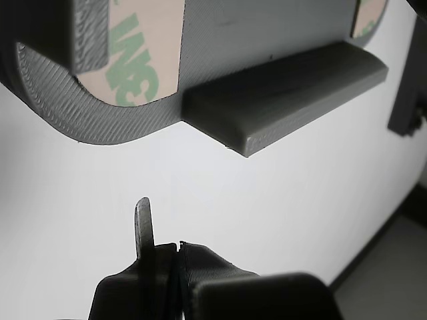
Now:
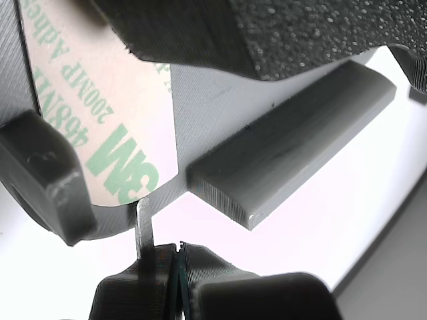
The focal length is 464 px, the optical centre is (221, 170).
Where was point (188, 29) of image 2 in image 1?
out of view
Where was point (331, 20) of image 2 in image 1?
out of view
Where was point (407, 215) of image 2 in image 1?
[375, 256]
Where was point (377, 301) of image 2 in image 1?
out of view
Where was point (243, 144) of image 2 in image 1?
[241, 81]
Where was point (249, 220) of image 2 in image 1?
[247, 143]
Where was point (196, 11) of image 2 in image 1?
out of view
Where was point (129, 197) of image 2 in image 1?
[126, 99]
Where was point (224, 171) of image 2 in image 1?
[222, 98]
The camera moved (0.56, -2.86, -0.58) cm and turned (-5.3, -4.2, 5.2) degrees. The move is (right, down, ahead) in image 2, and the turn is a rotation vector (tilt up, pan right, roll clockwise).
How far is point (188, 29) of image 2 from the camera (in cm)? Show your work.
In image 1: out of view, so can't triangulate
Depth by eye ≈ 5.8 cm
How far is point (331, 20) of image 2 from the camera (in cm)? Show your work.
In image 1: out of view, so can't triangulate
Depth by eye ≈ 5.7 cm
